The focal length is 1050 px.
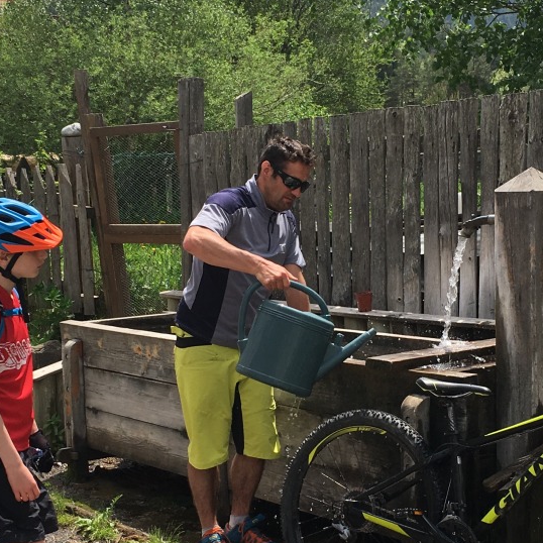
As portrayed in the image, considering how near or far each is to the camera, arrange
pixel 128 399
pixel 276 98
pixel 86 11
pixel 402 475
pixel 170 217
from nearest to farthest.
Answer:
1. pixel 402 475
2. pixel 128 399
3. pixel 170 217
4. pixel 276 98
5. pixel 86 11

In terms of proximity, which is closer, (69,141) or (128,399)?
(128,399)

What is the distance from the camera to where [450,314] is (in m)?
5.52

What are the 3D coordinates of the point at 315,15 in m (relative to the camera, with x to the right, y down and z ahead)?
(1.49, -8.55, 35.69)

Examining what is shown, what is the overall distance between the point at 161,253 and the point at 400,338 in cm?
384

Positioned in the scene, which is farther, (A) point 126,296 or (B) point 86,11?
(B) point 86,11

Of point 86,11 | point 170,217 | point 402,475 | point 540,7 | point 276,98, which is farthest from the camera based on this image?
point 86,11

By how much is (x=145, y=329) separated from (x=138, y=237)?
1570 mm

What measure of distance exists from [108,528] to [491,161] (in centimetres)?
267

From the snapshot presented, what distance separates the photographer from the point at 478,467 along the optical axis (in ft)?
13.0

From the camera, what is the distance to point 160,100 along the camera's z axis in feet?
61.5

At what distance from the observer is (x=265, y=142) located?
6732 mm

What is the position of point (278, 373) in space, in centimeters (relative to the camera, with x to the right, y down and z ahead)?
(3, 40, 410)

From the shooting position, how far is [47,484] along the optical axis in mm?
6276

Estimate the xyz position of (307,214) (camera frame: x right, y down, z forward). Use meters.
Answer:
(0.22, -0.35, 6.46)

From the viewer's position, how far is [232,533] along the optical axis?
461 cm

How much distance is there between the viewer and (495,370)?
13.4 feet

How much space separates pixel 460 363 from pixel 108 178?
479 centimetres

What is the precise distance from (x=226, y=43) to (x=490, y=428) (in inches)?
741

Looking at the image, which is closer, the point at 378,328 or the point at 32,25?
the point at 378,328

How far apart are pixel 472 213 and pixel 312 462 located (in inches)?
66.3

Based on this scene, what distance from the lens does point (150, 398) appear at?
5.70 metres

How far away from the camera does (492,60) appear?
11023mm
